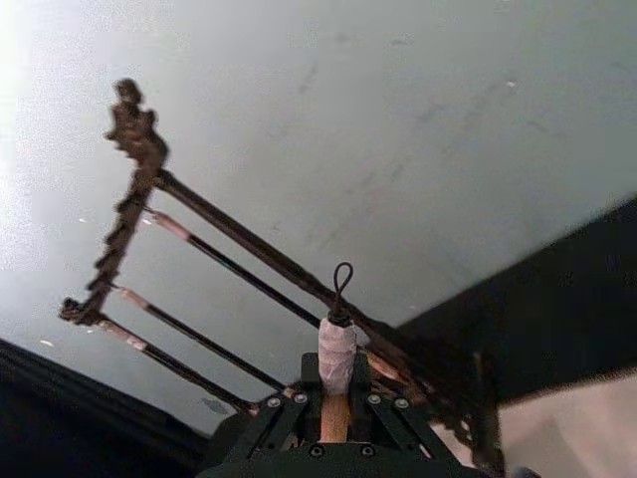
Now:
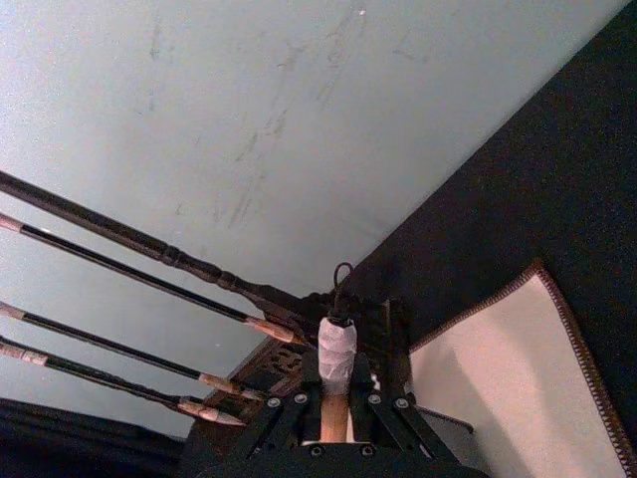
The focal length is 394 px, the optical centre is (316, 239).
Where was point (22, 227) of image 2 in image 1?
[190, 236]
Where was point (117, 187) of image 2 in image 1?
[227, 196]
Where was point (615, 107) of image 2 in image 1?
out of view
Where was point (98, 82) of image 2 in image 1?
[242, 104]
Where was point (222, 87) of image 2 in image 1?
[356, 126]
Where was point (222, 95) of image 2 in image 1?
[353, 133]
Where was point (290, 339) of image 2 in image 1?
[393, 375]
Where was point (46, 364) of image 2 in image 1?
[143, 350]
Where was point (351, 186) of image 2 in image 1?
[450, 234]
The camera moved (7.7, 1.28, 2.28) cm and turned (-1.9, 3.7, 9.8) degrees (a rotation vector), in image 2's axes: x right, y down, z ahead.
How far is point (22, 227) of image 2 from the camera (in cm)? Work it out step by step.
Match in image 1: (190, 236)
Lens distortion: small
Without the rotation = (190, 236) rotated by (1.9, -3.7, -9.8) degrees = (162, 247)
Parallax in x = 162 − 22 = 140 px
Pixels from centre = 162 − 316 = -154 px
Depth = (focal length × move right − pixels from centre × move ahead) / parallax = (394 × 7.7 − (-154) × 2.28) / 140 = (3033.8 − (-351.12)) / 140 = 3384.92 / 140 = 24.2 cm
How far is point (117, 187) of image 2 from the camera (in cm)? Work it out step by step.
Match in image 1: (227, 196)
Lens distortion: small
Without the rotation = (227, 196) rotated by (1.9, -3.7, -9.8) degrees = (192, 200)
Parallax in x = 192 − 117 = 75 px
Pixels from centre = 192 − 316 = -124 px
Depth = (focal length × move right − pixels from centre × move ahead) / parallax = (394 × 7.7 − (-124) × 2.28) / 75 = (3033.8 − (-282.72)) / 75 = 3316.52 / 75 = 44.2 cm
